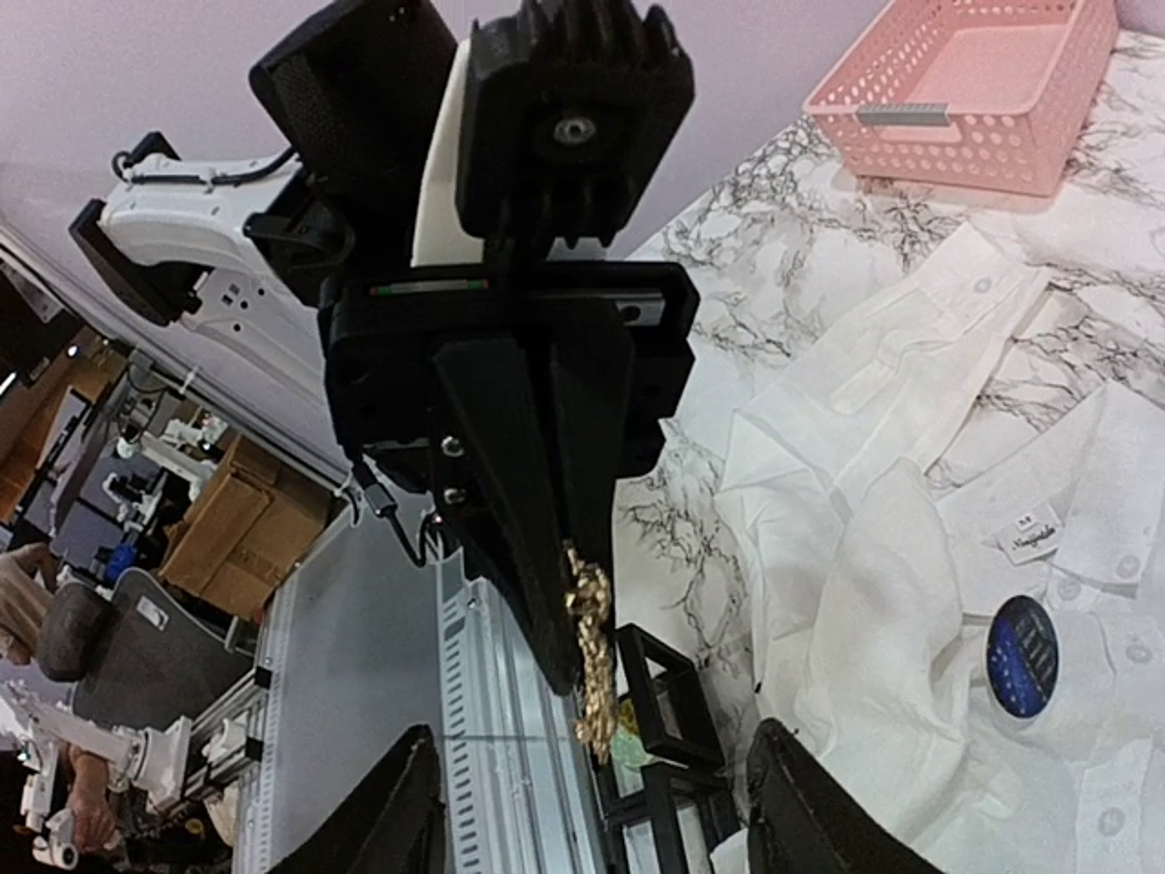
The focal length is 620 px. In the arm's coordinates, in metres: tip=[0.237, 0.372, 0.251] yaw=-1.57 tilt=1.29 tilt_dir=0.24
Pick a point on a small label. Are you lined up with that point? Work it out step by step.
Small label: at (1033, 536)
Going straight down, the gripper lands at: (913, 816)
Offset right in the picture: about 0.096 m
Offset up in the picture: about 0.106 m
Picture right, in the arm's axes = (cos(yaw), sin(yaw)) = (cos(-1.57), sin(-1.57)) = (0.001, -1.000)
Picture up, in the arm's axes = (-sin(yaw), cos(yaw)) = (1.000, 0.001)
Move = offset right * picture right + offset up * picture up = 0.096 * (0.001, -1.000) + 0.106 * (1.000, 0.001) = (0.106, -0.096) m
Target = tip + move = (0.237, 0.372) + (0.106, -0.096) = (0.343, 0.276) m
Distance to move = sqrt(0.106^2 + (-0.096)^2) = 0.143 m
Lined up (within 0.02 m)? 0.143 >= 0.02, so no
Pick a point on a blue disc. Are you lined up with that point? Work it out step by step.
Blue disc: at (1022, 641)
Going straight down, the gripper lands at: (913, 816)
Offset right in the picture: about 0.070 m
Offset up in the picture: about 0.039 m
Picture right, in the arm's axes = (cos(yaw), sin(yaw)) = (cos(-1.57), sin(-1.57)) = (0.001, -1.000)
Picture up, in the arm's axes = (-sin(yaw), cos(yaw)) = (1.000, 0.001)
Move = offset right * picture right + offset up * picture up = 0.070 * (0.001, -1.000) + 0.039 * (1.000, 0.001) = (0.039, -0.070) m
Target = tip + move = (0.237, 0.372) + (0.039, -0.070) = (0.276, 0.302) m
Distance to move = sqrt(0.039^2 + (-0.070)^2) = 0.080 m
Lined up (within 0.02 m)? 0.080 >= 0.02, so no
